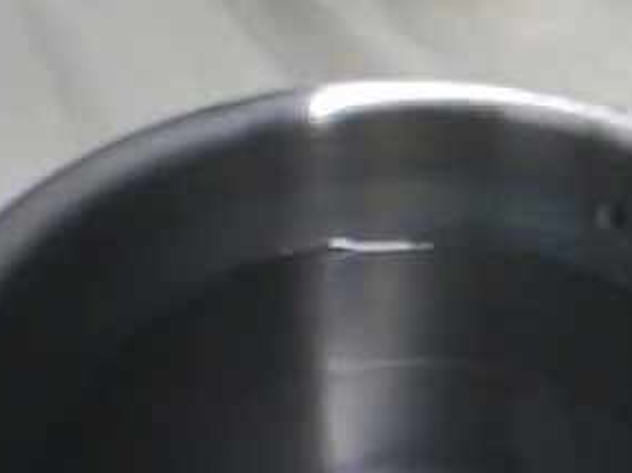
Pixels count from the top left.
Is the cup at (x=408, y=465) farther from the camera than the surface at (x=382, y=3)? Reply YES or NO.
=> NO
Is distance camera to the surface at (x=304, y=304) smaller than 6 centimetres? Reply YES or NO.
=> NO
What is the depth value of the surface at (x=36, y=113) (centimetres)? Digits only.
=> 30.8
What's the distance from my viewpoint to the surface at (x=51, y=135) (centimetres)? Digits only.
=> 29.8
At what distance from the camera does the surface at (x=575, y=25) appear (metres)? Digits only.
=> 0.347
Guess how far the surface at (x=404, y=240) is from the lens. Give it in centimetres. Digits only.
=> 13.0
